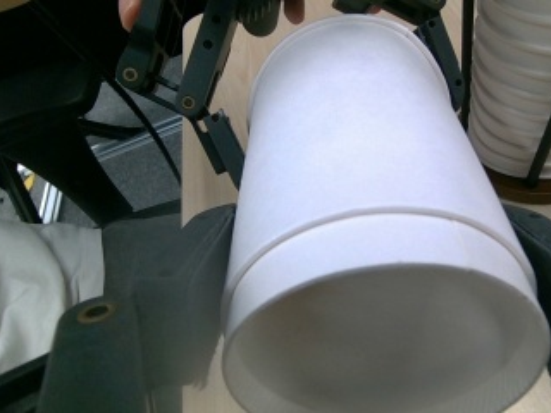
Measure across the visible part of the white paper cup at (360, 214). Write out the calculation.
Physical span: about 5.2 cm
Edge pixels: (238, 214), (503, 214)
Span in the image = 503 - 238 = 265 px
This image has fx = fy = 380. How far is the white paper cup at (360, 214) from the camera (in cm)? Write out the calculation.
Distance = focal length * physical span / span in the image = 380 * 5.2 / 265 = 7.5 cm
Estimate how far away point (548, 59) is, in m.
0.17
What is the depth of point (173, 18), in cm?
14.4
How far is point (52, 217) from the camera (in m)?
1.24
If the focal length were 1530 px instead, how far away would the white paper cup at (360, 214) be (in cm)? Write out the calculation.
Distance = focal length * physical span / span in the image = 1530 * 5.2 / 265 = 30.0 cm
